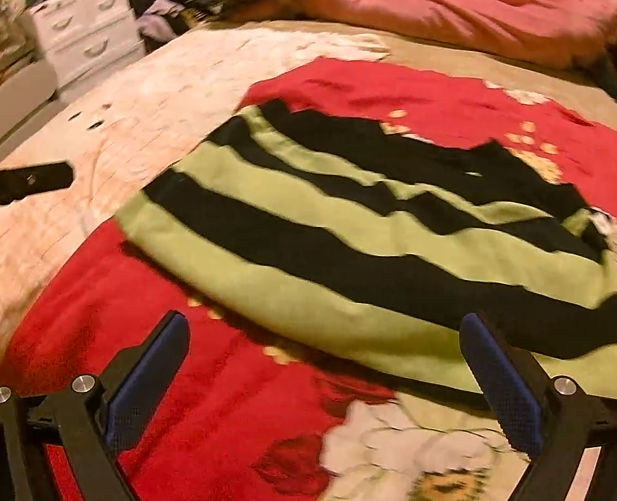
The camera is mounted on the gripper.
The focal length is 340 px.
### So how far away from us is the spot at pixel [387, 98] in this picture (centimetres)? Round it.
41 centimetres

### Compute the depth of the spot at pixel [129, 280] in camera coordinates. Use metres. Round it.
0.26 metres

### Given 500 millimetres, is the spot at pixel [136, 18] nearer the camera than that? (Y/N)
N

